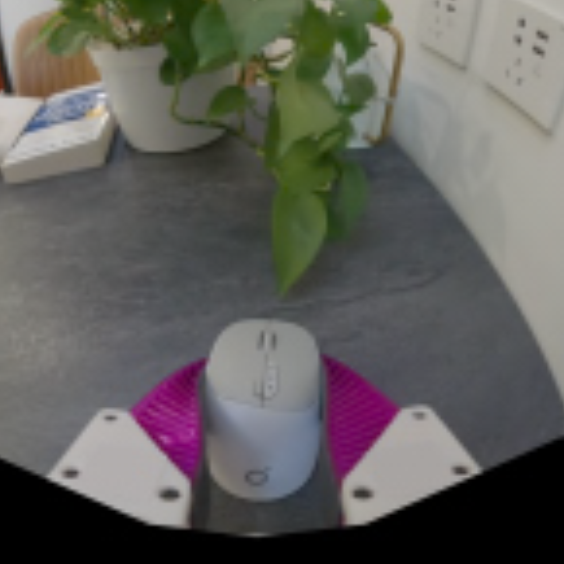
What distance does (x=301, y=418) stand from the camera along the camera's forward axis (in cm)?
12.1

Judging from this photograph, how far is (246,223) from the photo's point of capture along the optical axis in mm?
278

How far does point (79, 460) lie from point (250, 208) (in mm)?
249

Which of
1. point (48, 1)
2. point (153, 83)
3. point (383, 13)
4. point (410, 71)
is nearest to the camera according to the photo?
point (383, 13)

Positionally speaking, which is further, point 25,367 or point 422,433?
point 25,367

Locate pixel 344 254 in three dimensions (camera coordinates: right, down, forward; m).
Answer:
(0.049, -0.021, 0.264)

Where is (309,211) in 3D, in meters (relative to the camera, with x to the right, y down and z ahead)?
(0.018, -0.045, 0.217)

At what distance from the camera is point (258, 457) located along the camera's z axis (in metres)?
0.12

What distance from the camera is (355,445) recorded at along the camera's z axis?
0.09 metres

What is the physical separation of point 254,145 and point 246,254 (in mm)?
95

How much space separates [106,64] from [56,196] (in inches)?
5.72

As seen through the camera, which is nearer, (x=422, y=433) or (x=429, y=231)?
(x=422, y=433)

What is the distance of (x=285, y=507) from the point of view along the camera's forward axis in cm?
15.5

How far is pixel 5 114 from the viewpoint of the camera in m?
0.31

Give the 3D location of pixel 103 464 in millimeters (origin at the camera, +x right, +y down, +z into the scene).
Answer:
(-47, 53, 73)

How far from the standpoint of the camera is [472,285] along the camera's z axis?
25.1 centimetres

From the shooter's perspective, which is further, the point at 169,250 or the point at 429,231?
the point at 429,231

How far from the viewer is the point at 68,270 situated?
0.24 meters

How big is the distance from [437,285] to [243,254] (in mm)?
155

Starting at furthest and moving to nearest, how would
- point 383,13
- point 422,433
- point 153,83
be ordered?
point 153,83, point 383,13, point 422,433

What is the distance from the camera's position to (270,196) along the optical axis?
0.30 m

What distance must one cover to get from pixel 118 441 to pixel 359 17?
0.24 meters

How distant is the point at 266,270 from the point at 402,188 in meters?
0.17
